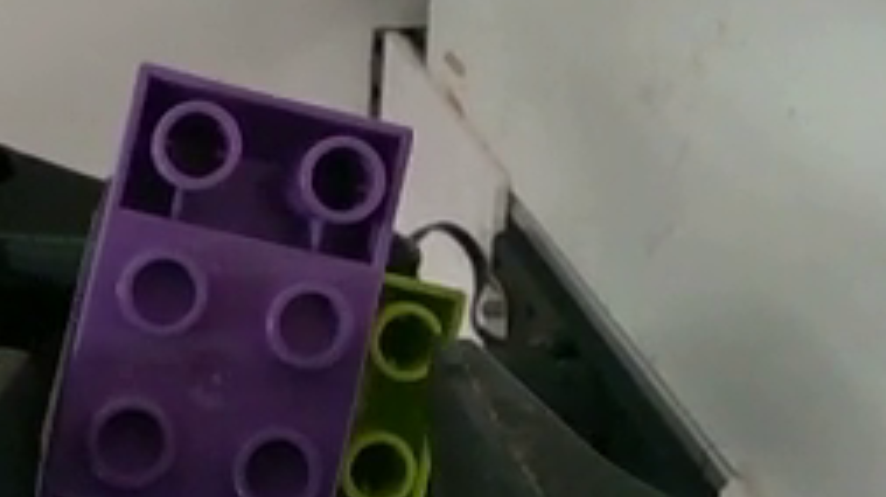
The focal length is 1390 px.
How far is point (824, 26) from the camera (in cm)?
35.5
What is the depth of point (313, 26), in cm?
77.3
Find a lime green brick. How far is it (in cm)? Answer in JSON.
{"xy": [386, 460], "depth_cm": 16.6}
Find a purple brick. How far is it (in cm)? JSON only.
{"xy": [260, 166], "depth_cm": 15.0}
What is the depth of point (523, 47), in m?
0.58
